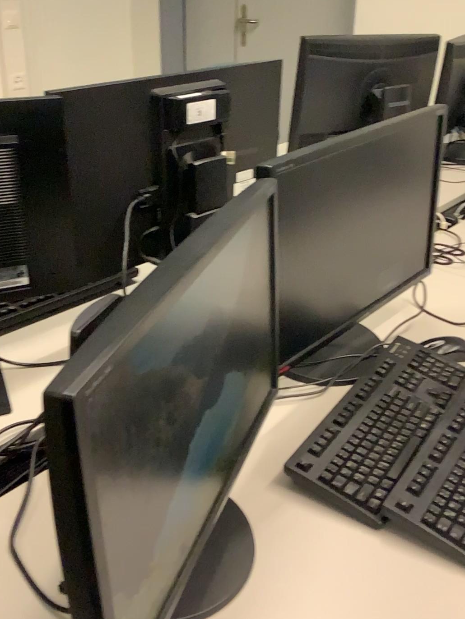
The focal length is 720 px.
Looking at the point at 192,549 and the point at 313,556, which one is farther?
the point at 313,556

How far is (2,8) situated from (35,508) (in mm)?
3423

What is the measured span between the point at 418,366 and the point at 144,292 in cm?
79

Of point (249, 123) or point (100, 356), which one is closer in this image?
point (100, 356)

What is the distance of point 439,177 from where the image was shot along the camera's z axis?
2487mm

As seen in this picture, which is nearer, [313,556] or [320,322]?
[313,556]

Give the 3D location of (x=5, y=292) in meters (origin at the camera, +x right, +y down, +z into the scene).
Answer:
(-0.41, -0.03, 1.32)

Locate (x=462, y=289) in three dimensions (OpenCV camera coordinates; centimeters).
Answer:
(54, -5, 168)

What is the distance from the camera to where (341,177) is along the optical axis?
46.7 inches

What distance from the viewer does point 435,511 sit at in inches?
39.5

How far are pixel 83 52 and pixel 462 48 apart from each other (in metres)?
2.61

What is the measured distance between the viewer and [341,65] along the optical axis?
2093mm

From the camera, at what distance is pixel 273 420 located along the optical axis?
1.20 meters

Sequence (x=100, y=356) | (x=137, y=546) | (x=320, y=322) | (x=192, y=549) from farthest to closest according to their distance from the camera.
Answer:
(x=320, y=322) → (x=192, y=549) → (x=137, y=546) → (x=100, y=356)

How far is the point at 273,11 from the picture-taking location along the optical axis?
393 centimetres

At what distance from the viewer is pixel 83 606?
63 centimetres

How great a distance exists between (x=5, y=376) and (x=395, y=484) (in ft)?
2.34

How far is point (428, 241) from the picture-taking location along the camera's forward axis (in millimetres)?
1559

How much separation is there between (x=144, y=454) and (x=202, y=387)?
0.50 feet

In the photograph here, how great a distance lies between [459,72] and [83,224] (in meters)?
1.69

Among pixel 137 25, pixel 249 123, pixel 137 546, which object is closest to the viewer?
pixel 137 546

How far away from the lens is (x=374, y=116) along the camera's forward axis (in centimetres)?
229

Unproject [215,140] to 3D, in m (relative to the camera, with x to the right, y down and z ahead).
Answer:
(-0.03, -0.35, 1.45)
